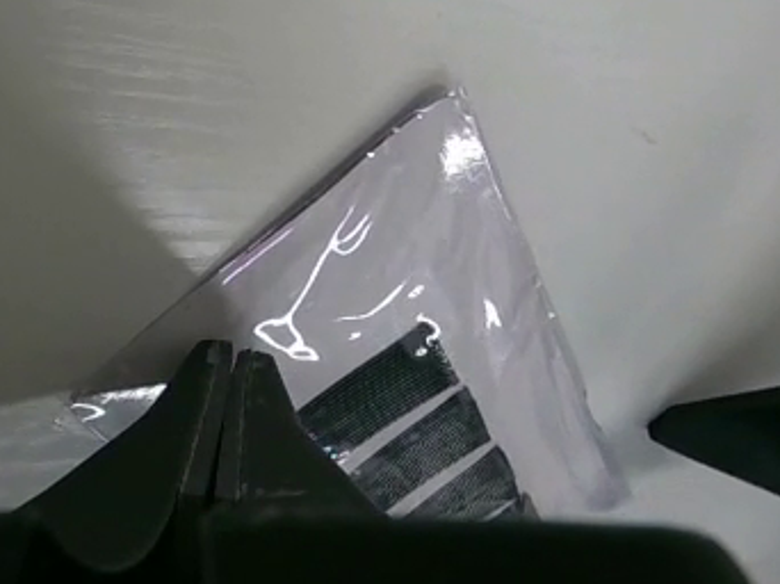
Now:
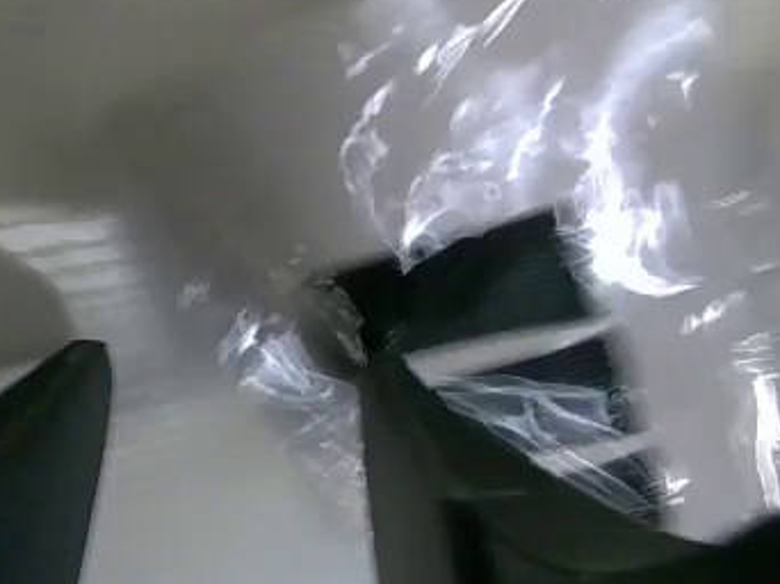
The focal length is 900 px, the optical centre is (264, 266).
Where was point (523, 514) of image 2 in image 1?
on the gripper
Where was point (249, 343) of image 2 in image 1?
moved
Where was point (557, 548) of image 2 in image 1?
on the gripper
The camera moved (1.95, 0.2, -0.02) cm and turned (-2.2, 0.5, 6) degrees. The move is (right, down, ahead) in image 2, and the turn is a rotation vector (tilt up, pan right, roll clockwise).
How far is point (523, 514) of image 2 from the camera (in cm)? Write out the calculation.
Same point in image 1: it moves with the camera, so can't triangulate
Depth by eye ~ 7.9 cm
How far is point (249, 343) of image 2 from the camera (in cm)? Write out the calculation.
Same point in image 1: it moved, so can't triangulate
Depth by eye ~ 17.6 cm
